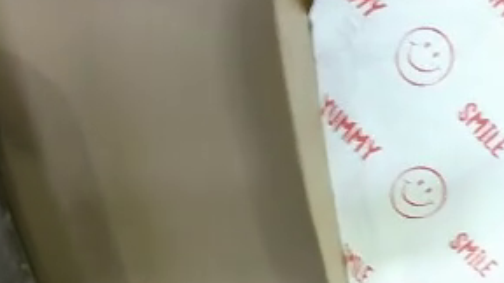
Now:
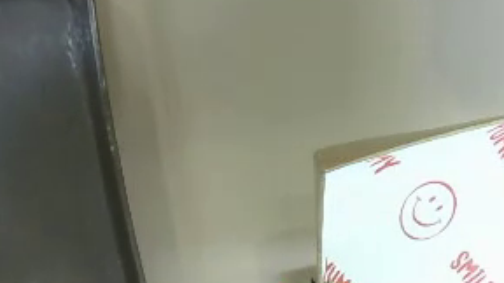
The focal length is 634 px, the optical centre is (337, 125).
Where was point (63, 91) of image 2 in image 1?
out of view
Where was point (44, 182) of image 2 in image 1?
out of view
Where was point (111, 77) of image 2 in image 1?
[33, 185]
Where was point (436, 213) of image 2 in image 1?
moved
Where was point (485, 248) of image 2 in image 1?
moved
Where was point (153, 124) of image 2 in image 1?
[113, 257]
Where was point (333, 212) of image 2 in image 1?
moved
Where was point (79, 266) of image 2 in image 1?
out of view
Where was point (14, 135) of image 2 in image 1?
out of view
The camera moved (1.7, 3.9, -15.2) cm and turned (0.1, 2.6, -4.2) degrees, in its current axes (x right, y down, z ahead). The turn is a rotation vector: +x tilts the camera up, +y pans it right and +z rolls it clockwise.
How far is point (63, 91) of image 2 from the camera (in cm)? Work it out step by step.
In image 1: out of view, so can't triangulate
Estimated depth ≈ 32.9 cm
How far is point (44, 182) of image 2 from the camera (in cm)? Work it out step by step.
In image 1: out of view, so can't triangulate
Estimated depth ≈ 34.1 cm
